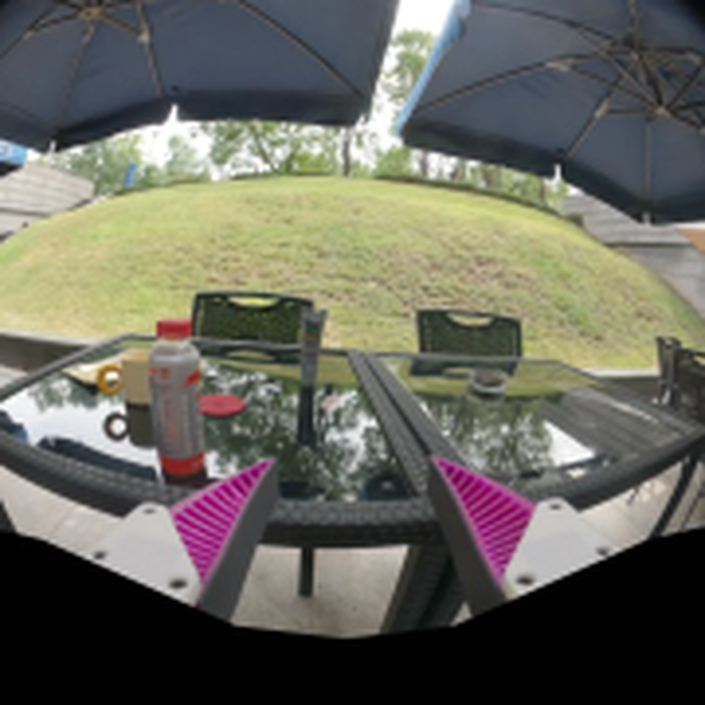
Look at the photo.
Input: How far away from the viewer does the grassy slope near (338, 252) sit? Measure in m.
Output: 3.923 m
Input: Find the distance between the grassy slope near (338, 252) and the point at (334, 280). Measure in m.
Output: 0.443 m
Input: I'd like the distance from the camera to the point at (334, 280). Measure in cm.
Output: 370.1 cm
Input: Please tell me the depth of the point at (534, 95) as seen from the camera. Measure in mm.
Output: 1315 mm
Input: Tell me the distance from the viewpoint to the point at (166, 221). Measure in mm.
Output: 3813 mm
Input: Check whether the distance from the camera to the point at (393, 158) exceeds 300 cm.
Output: Yes
